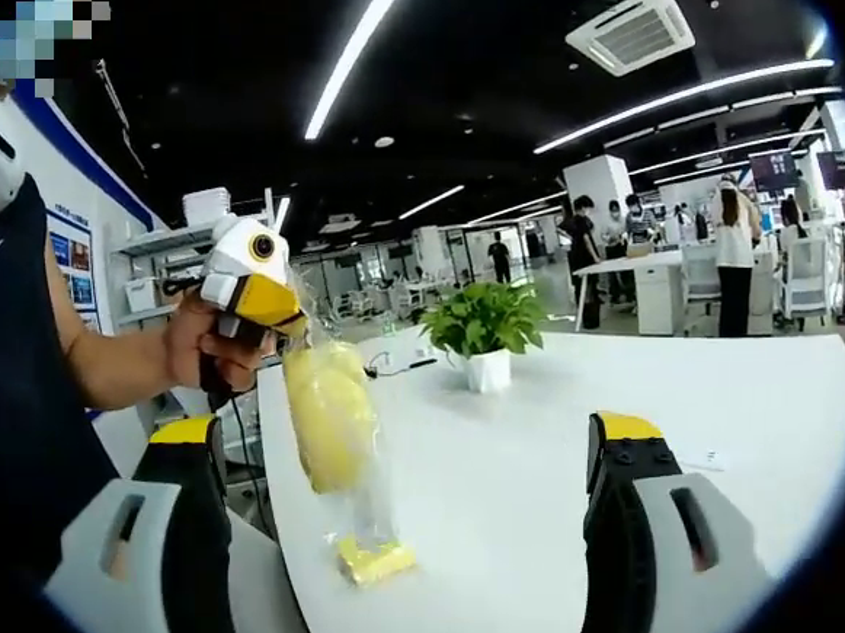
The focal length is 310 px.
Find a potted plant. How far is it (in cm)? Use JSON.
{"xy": [489, 320], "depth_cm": 78.1}
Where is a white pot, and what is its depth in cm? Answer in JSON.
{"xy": [486, 370], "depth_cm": 81.0}
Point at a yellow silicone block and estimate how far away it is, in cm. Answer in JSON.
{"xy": [327, 399], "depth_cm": 11.9}
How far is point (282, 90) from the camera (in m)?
2.123
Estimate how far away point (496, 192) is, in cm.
553.3
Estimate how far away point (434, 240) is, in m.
5.745
